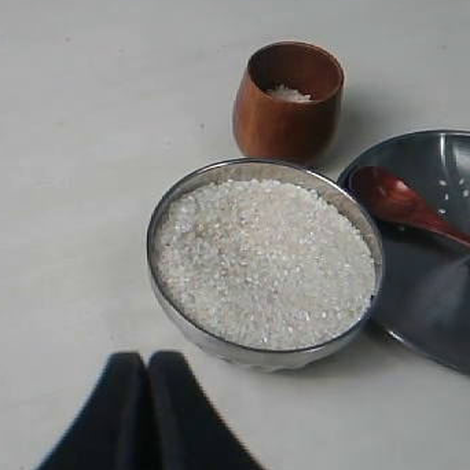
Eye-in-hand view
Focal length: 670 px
[INFO] the steel bowl at (264,267) distance from fingertips (m): 0.303
[INFO] jaw tips to the spoon at (463,238) forward along the approach axis (m): 0.320
[INFO] the spoon at (463,238) lateral offset from jaws (m): right 0.215
